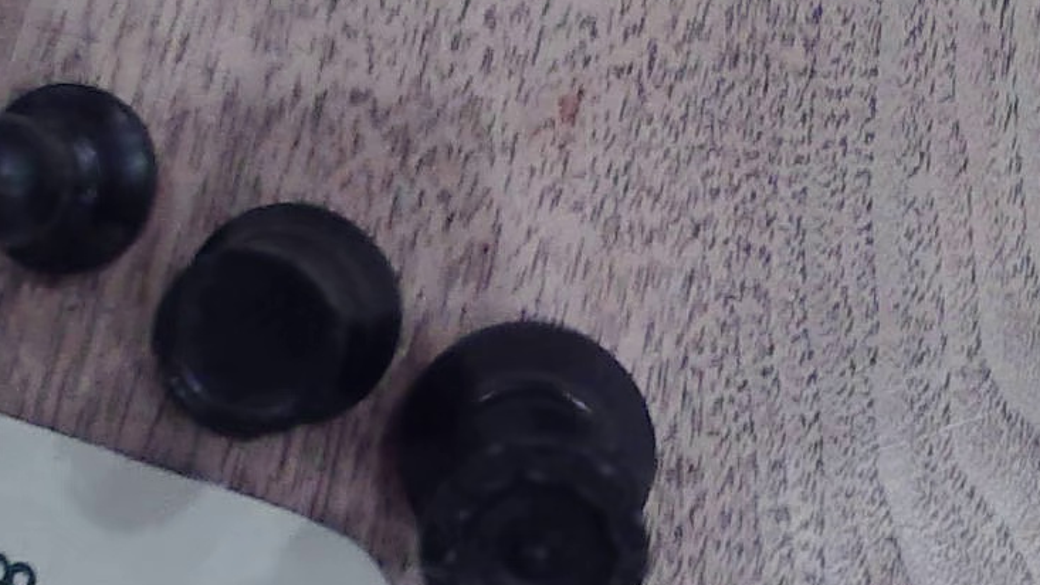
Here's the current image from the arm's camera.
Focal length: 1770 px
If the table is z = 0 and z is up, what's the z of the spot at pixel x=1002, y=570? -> 0mm
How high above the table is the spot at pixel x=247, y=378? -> 33mm
